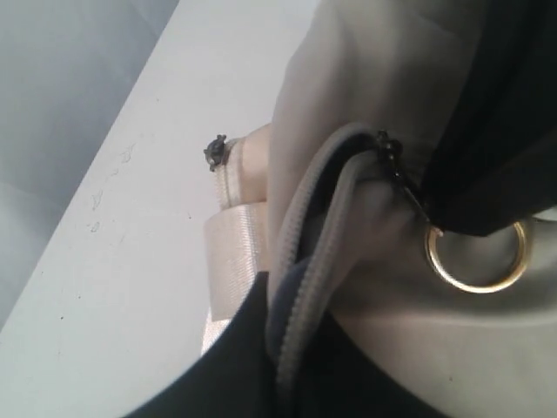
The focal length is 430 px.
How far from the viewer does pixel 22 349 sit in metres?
0.39

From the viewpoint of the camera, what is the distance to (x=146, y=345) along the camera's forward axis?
348mm

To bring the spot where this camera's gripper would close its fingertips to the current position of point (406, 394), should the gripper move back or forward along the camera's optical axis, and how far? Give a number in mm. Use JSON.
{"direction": "back", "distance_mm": 55}

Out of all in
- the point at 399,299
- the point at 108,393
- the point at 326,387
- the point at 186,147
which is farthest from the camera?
the point at 186,147

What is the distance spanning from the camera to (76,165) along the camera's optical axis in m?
0.49

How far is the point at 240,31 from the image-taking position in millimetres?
487

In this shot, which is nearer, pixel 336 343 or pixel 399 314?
pixel 336 343

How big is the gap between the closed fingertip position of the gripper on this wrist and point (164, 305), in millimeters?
266

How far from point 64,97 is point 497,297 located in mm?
453

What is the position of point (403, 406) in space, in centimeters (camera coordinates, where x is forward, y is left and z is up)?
(6.1, -1.8, -3.1)

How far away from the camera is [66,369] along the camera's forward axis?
362 mm

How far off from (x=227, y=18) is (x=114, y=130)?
18.5cm

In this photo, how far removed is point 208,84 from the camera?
0.47 m

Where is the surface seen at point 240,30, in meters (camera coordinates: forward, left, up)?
(0.488, 0.041, 0.181)

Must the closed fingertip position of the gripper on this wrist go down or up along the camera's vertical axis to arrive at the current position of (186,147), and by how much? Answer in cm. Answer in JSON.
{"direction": "up", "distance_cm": 7.5}

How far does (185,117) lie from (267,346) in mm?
401

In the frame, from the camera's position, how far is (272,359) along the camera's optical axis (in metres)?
0.07

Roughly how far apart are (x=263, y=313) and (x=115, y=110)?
1.601 feet

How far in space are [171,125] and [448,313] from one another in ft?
1.15

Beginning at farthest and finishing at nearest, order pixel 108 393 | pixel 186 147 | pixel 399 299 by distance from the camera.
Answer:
1. pixel 186 147
2. pixel 108 393
3. pixel 399 299

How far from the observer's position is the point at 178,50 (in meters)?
0.51

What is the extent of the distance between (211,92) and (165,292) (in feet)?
0.70

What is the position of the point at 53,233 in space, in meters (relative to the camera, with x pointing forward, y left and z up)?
(0.473, 0.244, -0.048)

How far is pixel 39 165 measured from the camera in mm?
455

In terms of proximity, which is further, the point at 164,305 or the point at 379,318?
the point at 164,305

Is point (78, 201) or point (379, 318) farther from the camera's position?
point (78, 201)

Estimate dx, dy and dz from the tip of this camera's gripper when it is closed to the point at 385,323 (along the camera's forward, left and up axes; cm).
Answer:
(6.5, -4.5, -2.6)
